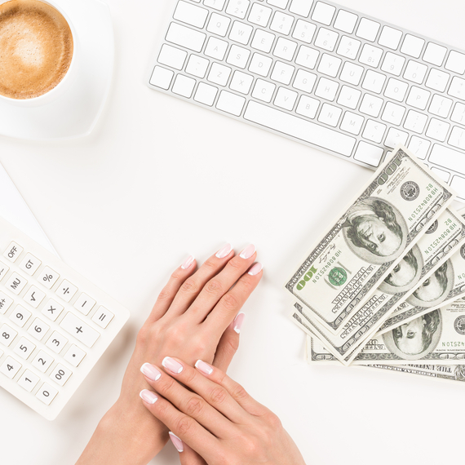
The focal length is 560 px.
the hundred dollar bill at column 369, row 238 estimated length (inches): 6.1
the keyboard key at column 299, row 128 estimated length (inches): 3.7
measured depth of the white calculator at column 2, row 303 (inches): 18.5
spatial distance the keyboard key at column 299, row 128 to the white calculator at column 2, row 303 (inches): 11.3
